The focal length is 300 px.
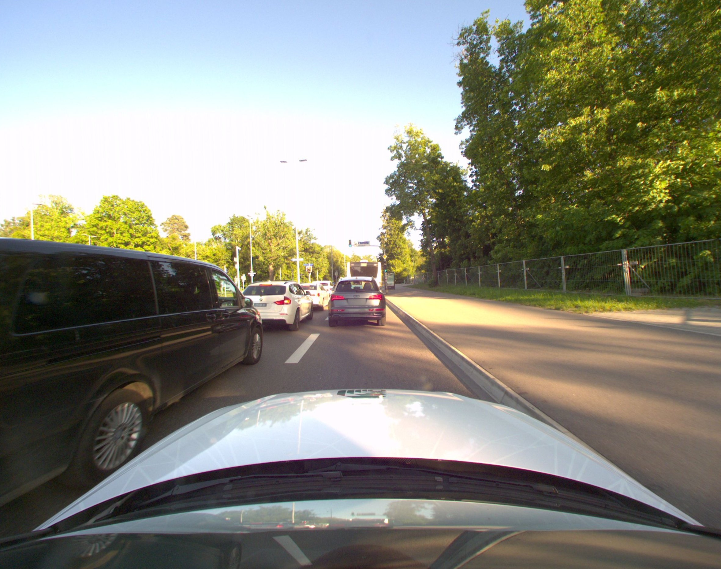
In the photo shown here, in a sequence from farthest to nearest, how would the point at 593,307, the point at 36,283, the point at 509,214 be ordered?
the point at 509,214, the point at 593,307, the point at 36,283

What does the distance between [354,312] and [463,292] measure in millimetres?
13917

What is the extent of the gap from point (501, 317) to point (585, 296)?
610 cm

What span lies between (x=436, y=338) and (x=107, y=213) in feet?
251

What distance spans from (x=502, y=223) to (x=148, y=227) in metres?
69.9

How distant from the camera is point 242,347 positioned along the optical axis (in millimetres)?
4968

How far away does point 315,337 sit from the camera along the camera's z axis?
7.85 m

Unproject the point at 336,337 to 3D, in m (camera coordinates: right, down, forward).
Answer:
(-0.65, 1.39, 7.98)

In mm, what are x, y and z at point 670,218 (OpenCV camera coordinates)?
(11963, -2530, 11531)

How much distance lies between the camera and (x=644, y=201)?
1169 centimetres

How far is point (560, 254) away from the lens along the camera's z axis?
56.4 ft

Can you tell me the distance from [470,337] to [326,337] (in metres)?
3.61

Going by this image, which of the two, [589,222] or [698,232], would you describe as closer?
[698,232]

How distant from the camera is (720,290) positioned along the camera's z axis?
1075cm

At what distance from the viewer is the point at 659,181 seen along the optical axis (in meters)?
11.3

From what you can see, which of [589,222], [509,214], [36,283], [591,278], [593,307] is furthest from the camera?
[509,214]

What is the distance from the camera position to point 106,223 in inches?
2286

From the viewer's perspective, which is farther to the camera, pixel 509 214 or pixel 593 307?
pixel 509 214

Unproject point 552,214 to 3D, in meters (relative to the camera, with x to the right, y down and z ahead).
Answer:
(10.50, -3.79, 16.27)

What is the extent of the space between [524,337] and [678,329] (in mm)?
3158

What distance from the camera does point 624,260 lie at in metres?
13.9

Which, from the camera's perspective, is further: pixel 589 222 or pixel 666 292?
pixel 589 222

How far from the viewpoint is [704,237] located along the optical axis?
36.2 feet
